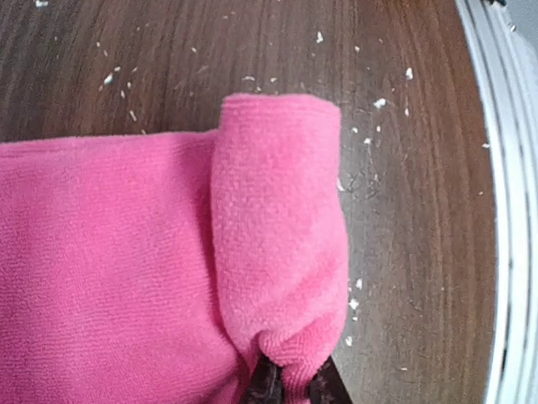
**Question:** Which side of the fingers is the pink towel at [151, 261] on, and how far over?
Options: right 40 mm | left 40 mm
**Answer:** left 40 mm

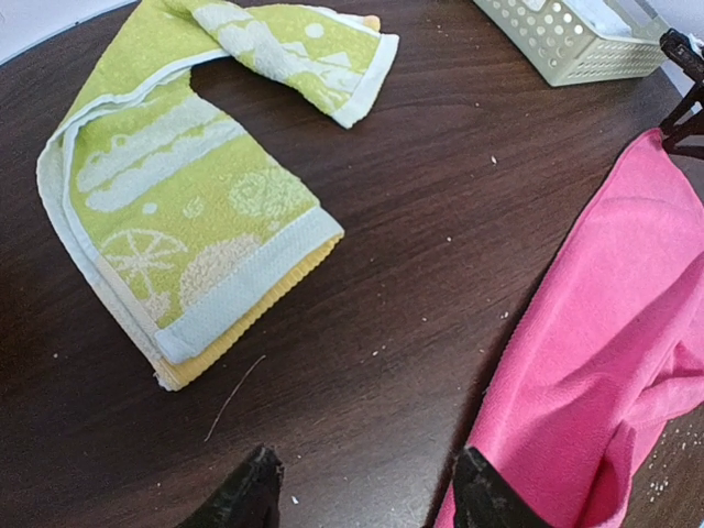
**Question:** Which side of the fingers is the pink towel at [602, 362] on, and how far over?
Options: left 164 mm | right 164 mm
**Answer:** right 164 mm

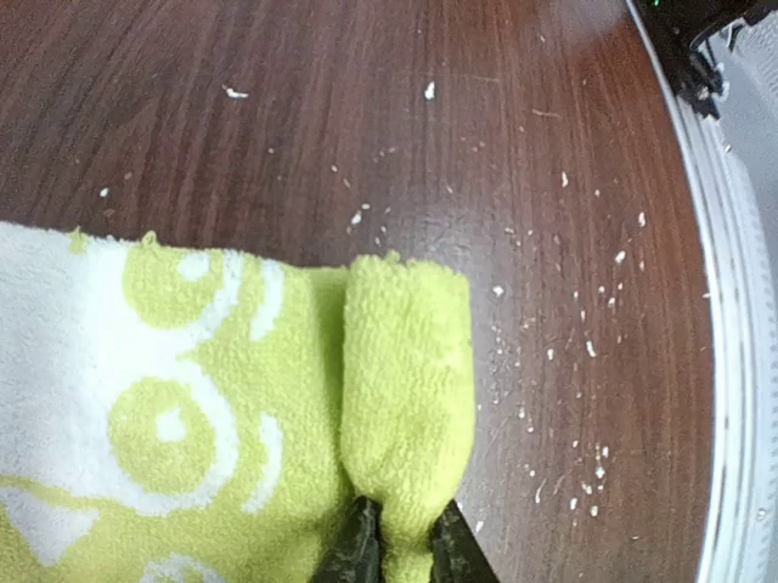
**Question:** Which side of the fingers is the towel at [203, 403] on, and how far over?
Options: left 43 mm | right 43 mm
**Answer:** left 43 mm

